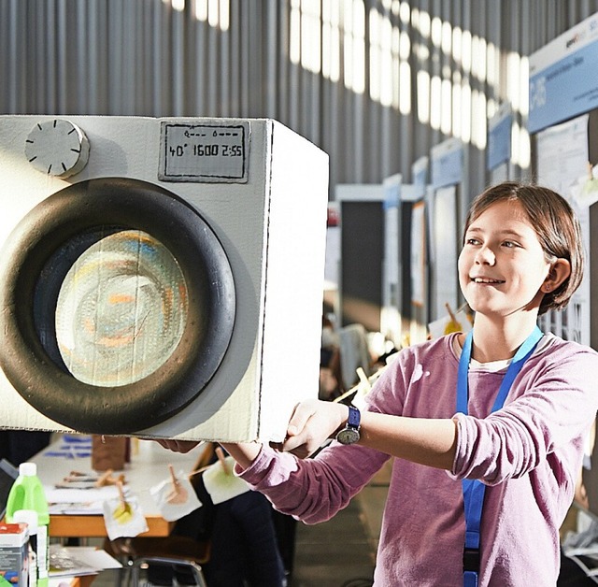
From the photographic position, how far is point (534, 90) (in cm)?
317

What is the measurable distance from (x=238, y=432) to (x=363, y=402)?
52 cm

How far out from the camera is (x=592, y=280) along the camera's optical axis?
2.68m

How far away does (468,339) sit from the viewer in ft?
4.94

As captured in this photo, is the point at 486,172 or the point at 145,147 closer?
the point at 145,147

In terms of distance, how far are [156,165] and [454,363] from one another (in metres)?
0.64

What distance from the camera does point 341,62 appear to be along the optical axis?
4.64 m

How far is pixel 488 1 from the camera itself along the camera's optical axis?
4621 mm

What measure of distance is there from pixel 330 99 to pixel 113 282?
145 inches

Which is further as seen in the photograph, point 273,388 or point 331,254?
point 331,254

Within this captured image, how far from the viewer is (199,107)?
463 centimetres

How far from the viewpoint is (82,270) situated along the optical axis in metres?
1.11

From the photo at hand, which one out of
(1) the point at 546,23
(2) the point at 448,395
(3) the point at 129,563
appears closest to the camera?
(2) the point at 448,395

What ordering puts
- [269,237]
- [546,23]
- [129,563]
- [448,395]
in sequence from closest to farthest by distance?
[269,237], [448,395], [129,563], [546,23]

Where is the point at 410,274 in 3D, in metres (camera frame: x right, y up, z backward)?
(0.53, 0.09, -4.51)

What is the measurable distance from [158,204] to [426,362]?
2.08 ft

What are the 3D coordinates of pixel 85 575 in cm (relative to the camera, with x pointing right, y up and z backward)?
(-53, -69, -233)

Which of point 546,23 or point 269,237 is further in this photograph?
point 546,23

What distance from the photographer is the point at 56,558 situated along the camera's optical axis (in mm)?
2443

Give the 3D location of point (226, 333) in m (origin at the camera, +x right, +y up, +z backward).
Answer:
(-0.08, -0.04, -1.06)

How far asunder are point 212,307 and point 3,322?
0.25 meters

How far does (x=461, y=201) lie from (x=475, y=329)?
2204 millimetres

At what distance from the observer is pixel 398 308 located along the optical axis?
15.0ft
